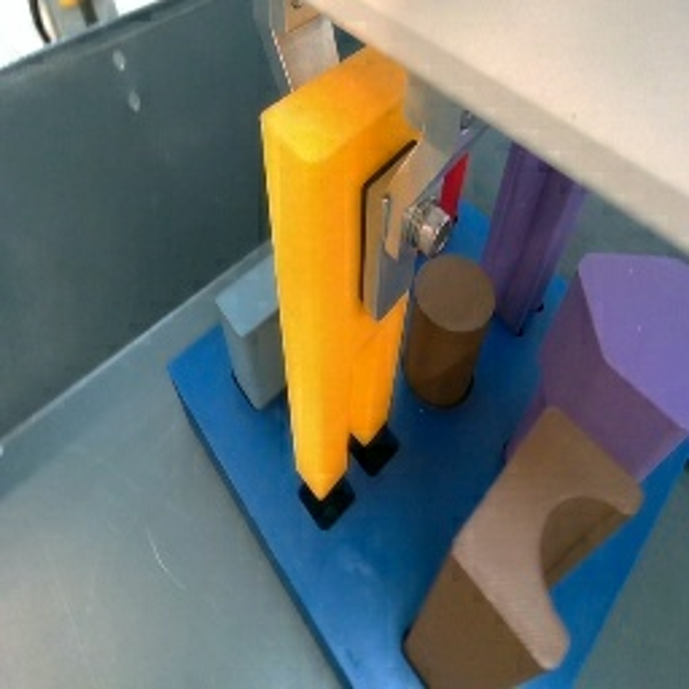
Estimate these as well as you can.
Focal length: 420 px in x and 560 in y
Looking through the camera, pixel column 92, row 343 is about 0.30 m away.
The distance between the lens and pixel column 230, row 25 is 0.30 m.
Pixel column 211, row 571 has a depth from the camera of 0.25 m.
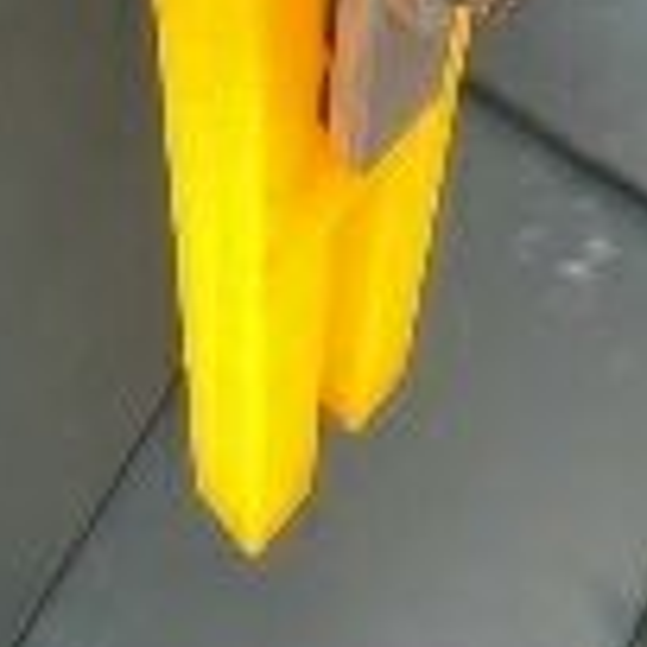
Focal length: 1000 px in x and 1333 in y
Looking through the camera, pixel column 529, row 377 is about 0.46 m away.
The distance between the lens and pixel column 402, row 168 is 0.18 m.
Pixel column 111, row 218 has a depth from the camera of 0.42 m.
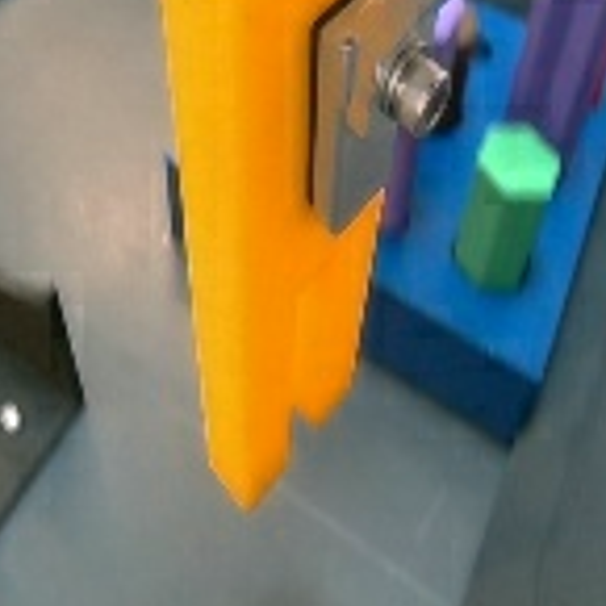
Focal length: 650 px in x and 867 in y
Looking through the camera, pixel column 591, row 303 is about 0.38 m away.
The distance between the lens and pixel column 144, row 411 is 0.36 m.
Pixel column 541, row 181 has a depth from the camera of 0.31 m.
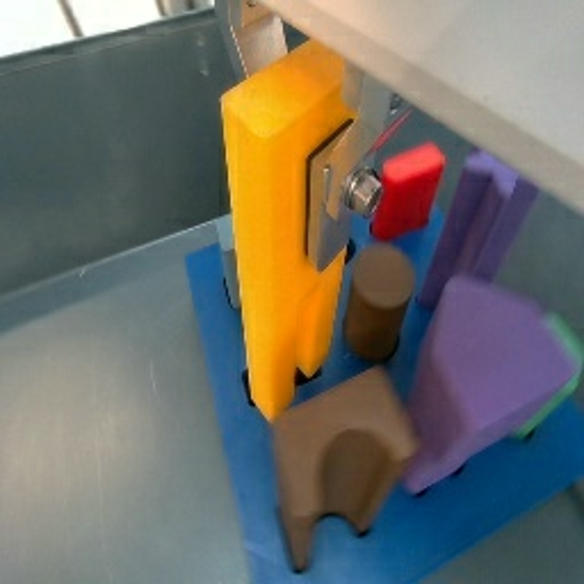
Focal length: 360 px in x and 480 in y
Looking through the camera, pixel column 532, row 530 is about 0.25 m away.
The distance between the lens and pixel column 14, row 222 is 0.32 m.
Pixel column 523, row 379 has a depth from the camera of 0.14 m.
